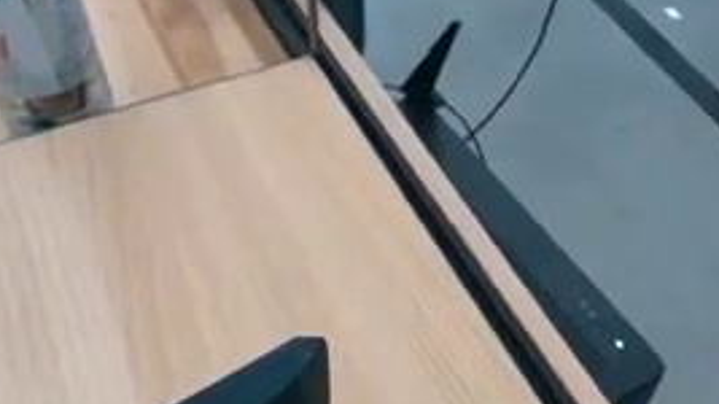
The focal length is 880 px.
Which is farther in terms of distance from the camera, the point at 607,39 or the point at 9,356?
the point at 607,39

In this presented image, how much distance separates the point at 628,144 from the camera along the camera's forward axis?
66.38 inches

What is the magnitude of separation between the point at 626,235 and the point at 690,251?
12.0cm

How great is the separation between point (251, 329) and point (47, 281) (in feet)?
0.310

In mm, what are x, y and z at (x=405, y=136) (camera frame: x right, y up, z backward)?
(28, 38, -504)

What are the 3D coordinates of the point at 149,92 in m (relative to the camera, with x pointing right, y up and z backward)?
(-0.123, 0.065, -0.555)

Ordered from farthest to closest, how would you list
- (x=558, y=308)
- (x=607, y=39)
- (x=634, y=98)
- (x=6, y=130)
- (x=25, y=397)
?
(x=607, y=39)
(x=634, y=98)
(x=558, y=308)
(x=6, y=130)
(x=25, y=397)

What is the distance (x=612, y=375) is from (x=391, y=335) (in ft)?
1.607

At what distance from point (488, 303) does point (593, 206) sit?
123.0 centimetres

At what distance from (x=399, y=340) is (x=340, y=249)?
0.185 feet

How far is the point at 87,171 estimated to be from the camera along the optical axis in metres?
0.451

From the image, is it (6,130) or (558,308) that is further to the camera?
(558,308)

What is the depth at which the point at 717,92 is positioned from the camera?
178.2 centimetres

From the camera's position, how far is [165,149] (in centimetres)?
45.7

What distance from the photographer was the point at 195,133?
465 millimetres

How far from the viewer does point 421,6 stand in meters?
1.986

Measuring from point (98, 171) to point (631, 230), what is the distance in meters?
1.257

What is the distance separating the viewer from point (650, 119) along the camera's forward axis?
5.680 feet

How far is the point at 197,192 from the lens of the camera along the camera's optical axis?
439mm

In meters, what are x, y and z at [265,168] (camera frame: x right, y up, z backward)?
(-0.044, 0.016, -0.446)

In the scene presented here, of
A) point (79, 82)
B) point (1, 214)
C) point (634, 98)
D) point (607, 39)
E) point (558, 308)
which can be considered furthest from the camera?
point (607, 39)

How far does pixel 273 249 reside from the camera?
413 millimetres

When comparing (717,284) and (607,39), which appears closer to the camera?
(717,284)
